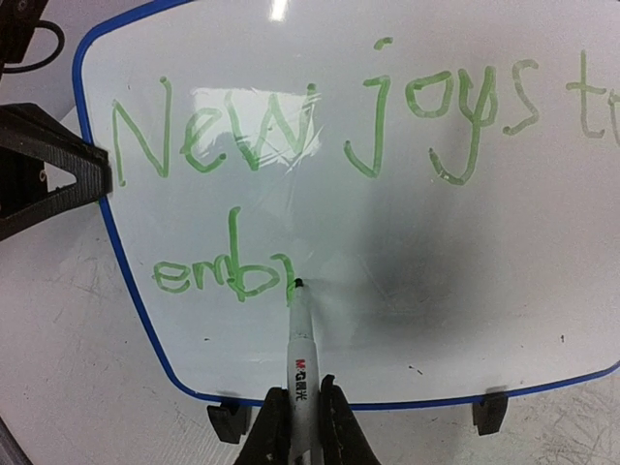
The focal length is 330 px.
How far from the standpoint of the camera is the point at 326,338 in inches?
5.94

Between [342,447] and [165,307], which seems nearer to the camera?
[342,447]

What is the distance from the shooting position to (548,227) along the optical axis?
0.379 feet

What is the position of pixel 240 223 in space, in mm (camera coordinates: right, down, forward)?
(-25, -5, 133)

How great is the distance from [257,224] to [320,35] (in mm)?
75

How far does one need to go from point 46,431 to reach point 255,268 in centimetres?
27.4

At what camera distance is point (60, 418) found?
0.21m

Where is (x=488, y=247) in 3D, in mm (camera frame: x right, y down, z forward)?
(77, 5, 123)

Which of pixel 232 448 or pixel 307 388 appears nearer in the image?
pixel 307 388

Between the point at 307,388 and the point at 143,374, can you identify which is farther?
the point at 143,374

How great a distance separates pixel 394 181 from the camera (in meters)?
0.12

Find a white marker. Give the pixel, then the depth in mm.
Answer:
(301, 350), 102 mm

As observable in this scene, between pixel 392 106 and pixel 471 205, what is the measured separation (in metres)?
0.05

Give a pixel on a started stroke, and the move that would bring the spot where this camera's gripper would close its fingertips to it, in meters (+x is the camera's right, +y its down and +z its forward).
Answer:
(228,272), offset (-0.035, -0.035, 0.050)

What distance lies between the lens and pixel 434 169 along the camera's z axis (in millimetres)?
114

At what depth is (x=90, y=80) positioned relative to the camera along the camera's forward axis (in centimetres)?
11.4

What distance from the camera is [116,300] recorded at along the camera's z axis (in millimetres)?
265

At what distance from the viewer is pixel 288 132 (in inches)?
4.55

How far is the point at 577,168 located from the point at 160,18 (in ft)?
0.59
